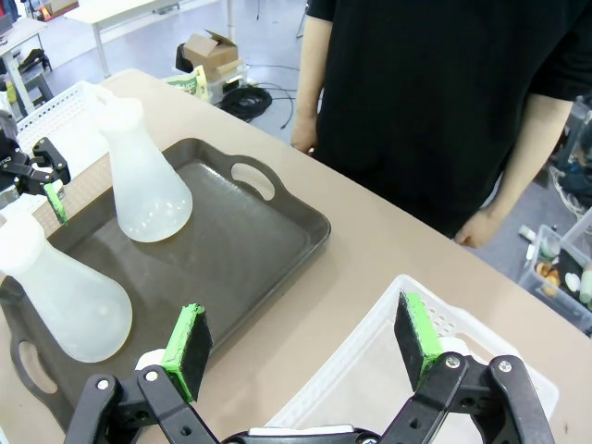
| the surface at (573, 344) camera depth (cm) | 32.3 |
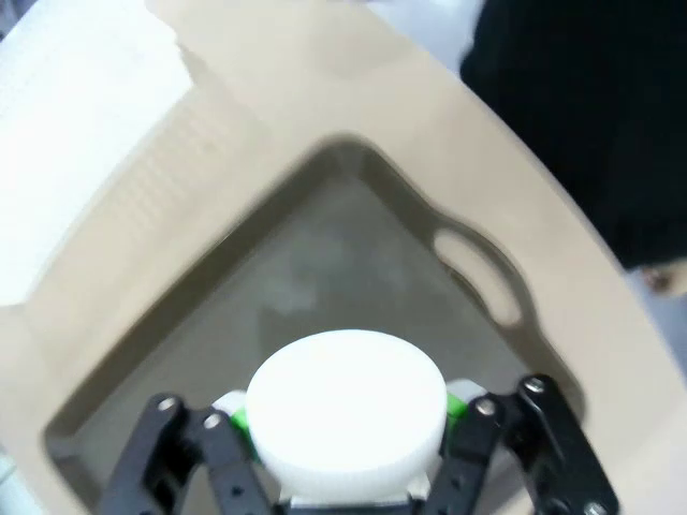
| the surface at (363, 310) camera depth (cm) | 27.7 |
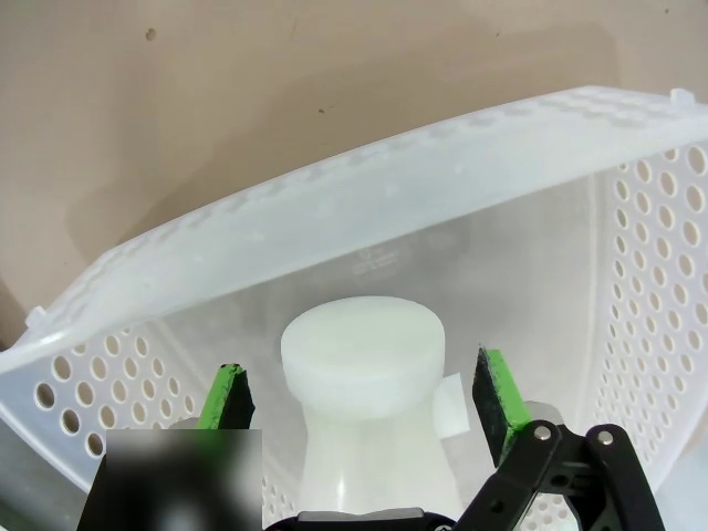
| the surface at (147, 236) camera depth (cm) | 12.8 |
